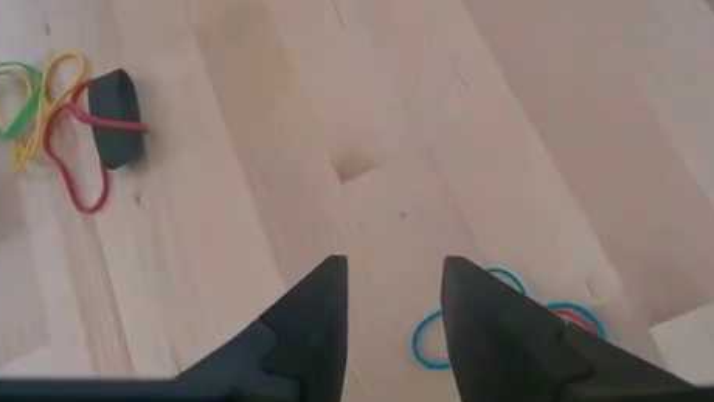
Prompt: Say the depth of the point at (295, 329).
Response: 7.1 centimetres

Prompt: From this vantage point, how far off is the point at (317, 38)?
Response: 27.6 centimetres

Prompt: dist the point at (317, 38) to the point at (545, 47)?
Response: 11.8 centimetres

Prompt: Which has more distance from the camera: the point at (711, 83) or the point at (610, 376)?
Response: The point at (711, 83)

Prompt: I want to know how far the point at (295, 329) is from the point at (505, 92).
Response: 20.3 centimetres

